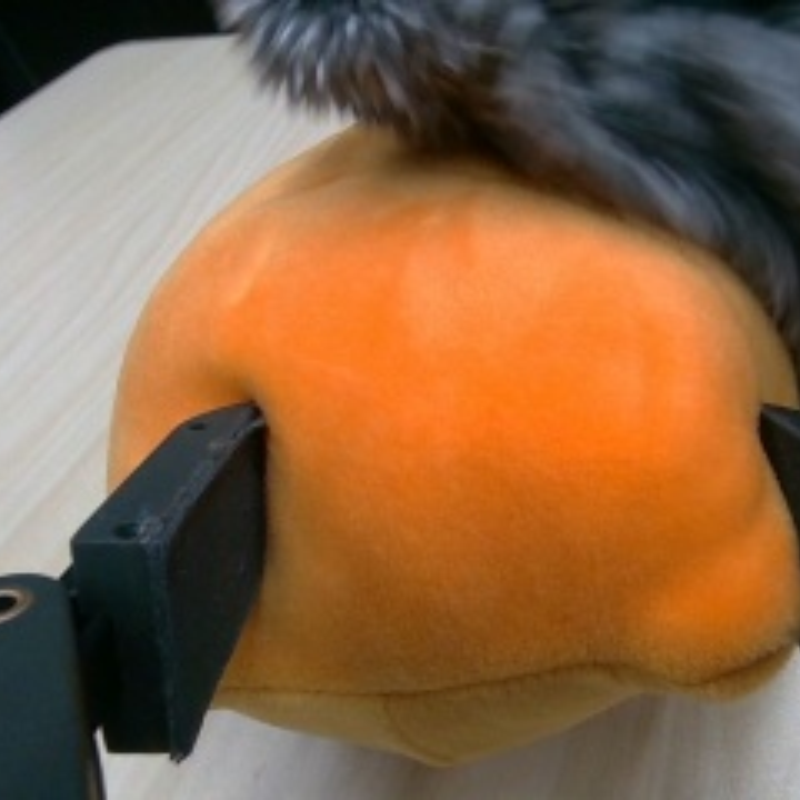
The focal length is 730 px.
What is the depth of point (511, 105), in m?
0.093
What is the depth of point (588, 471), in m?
0.072
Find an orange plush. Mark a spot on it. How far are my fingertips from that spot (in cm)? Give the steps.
Where the fingertips would meet: at (501, 448), depth ≈ 11.4 cm
Orange plush: at (505, 361), depth ≈ 7.5 cm
Forward = object depth - fingertip depth = 7.5 - 11.4 = -3.9 cm
Right of the fingertips ≈ -0.3 cm
Down from the fingertips ≈ -1.1 cm
Distance = √(forward² + right² + down²) = √((-3.9)² + (-0.3)² + (-1.1)²) = 4.1 cm
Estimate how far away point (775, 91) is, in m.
0.094
